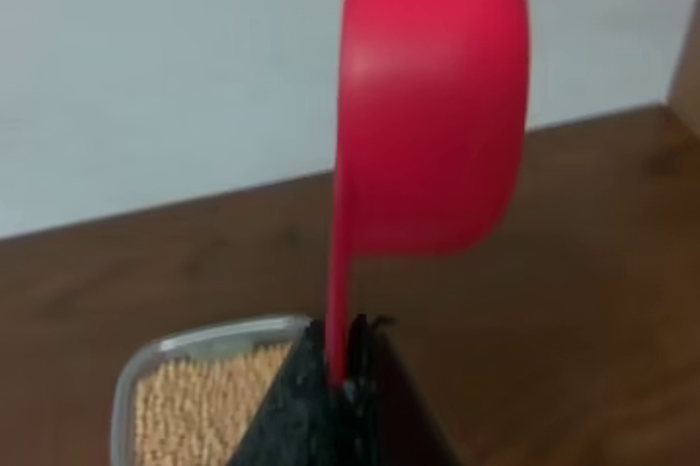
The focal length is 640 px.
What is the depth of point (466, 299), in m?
0.563
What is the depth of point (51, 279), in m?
0.620
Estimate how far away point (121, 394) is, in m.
0.439
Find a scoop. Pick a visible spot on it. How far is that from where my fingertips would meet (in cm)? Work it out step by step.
Where the fingertips would meet: at (329, 394), depth ≈ 9.5 cm
Scoop: at (435, 16), depth ≈ 8.4 cm
Forward = object depth - fingertip depth = 8.4 - 9.5 = -1.1 cm
Right of the fingertips ≈ 1.4 cm
Down from the fingertips ≈ -5.4 cm
Total distance = sqrt(forward^2 + right^2 + down^2) = sqrt((-1.1)^2 + 1.4^2 + (-5.4)^2) = 5.7 cm
